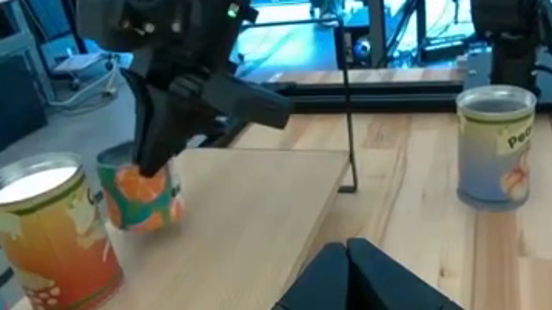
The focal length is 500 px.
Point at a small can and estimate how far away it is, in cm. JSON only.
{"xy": [36, 199], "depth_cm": 31.9}
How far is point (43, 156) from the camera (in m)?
0.376
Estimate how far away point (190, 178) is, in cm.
52.1
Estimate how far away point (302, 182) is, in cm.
48.2
